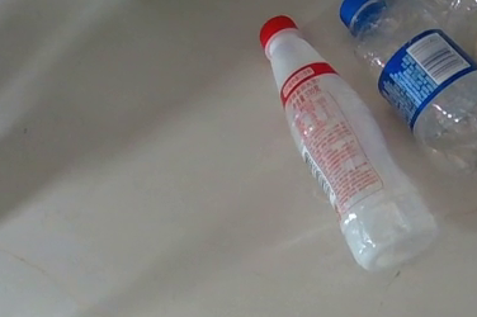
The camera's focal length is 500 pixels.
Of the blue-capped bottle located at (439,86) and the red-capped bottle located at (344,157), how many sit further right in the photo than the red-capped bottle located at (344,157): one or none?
one
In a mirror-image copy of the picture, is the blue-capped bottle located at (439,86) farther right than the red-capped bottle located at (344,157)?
no
